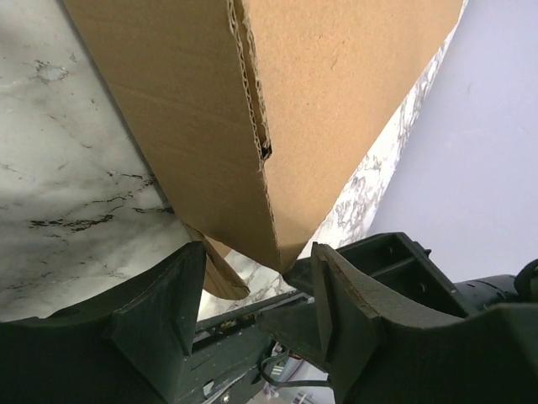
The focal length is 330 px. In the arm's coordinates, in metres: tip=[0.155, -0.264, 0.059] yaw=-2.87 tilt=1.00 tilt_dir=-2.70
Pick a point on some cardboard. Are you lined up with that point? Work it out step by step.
Cardboard: at (255, 103)
Where the gripper would land if lowered straight down: (179, 208)
Error right in the image ≈ -0.018 m (as if seen from straight overhead; perspective puts the point's pixel right of the landing spot)
Error up in the image ≈ 0.079 m
Image right, in the arm's axes = (cos(yaw), sin(yaw)) = (cos(-2.87), sin(-2.87)) = (-0.963, -0.268)
Image up, in the arm's axes = (-sin(yaw), cos(yaw)) = (0.268, -0.963)
Move = error right × image right + error up × image up = -0.018 × (-0.963, -0.268) + 0.079 × (0.268, -0.963) = (0.039, -0.071) m
New position = tip + move = (0.155, -0.264) + (0.039, -0.071) = (0.194, -0.335) m
Length of the move = √(0.039² + (-0.071)²) = 0.081 m
Lined up (within 0.02 m)? 0.081 ≥ 0.02, so no
